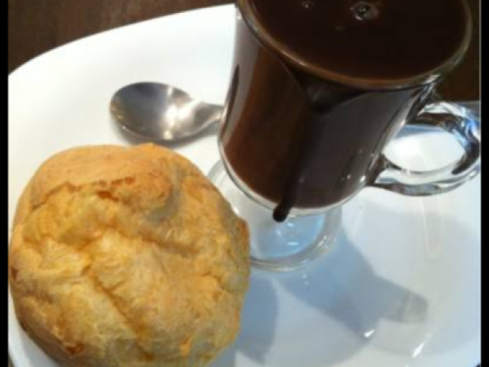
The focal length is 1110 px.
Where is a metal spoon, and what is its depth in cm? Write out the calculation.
Pixel: (162, 112)
Edge pixels: (111, 105), (218, 121)
Span in the image = √((218 − 111)² + (121 − 105)²) = 108 px
Physical span ≈ 4.9 cm
Depth = focal length × physical span ÷ span in the image = 1110 × 4.9 ÷ 108 = 50.4 cm
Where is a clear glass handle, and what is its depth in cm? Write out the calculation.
Pixel: (445, 174)
Edge pixels: (398, 193), (477, 117)
Span in the image = √((477 − 398)² + (193 − 117)²) = 110 px
Physical span ≈ 4.5 cm
Depth = focal length × physical span ÷ span in the image = 1110 × 4.5 ÷ 110 = 45.4 cm
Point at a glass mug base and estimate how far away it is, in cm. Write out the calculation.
Pixel: (276, 235)
Edge pixels: (208, 175), (323, 253)
Span in the image = √((323 − 208)² + (253 − 175)²) = 139 px
Physical span ≈ 6.2 cm
Depth = focal length × physical span ÷ span in the image = 1110 × 6.2 ÷ 139 = 49.5 cm
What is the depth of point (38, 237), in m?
0.412
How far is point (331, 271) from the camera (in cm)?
47.6
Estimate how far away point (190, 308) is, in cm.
41.1
